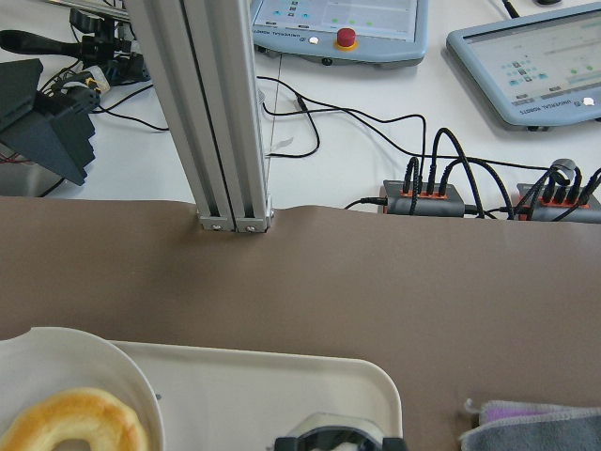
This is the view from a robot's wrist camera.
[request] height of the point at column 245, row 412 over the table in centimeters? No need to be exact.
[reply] Relative to the table, the height of the point at column 245, row 412 is 0 cm.
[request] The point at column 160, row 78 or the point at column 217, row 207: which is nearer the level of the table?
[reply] Of the point at column 160, row 78 and the point at column 217, row 207, the point at column 217, row 207 is lower.
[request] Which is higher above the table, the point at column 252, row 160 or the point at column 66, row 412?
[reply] The one that's higher is the point at column 252, row 160.
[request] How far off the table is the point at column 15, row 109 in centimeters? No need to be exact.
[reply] Measured up from the table, the point at column 15, row 109 is at 2 cm.
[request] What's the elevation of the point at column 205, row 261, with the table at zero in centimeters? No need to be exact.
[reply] Relative to the table, the height of the point at column 205, row 261 is 0 cm.
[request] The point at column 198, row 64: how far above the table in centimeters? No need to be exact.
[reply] Relative to the table, the height of the point at column 198, row 64 is 20 cm.
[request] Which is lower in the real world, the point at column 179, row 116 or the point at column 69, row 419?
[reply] The one that's lower is the point at column 69, row 419.
